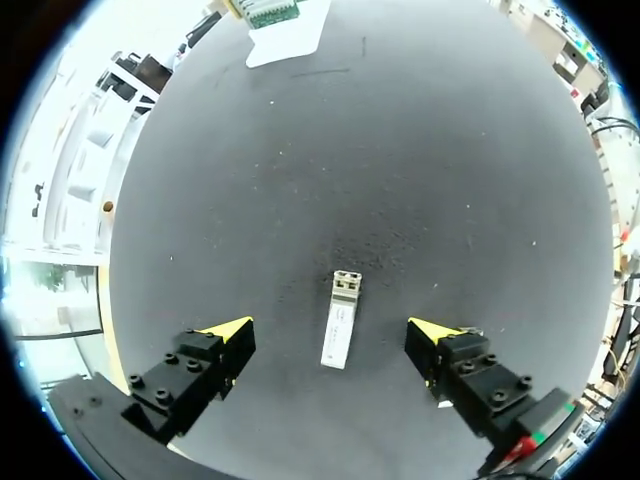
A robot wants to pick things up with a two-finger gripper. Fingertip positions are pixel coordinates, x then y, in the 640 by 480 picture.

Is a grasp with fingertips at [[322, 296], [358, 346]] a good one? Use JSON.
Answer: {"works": false, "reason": "slips"}

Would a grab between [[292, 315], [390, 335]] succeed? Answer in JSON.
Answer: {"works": true}

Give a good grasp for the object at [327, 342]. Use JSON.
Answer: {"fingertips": [[310, 316], [372, 327]]}

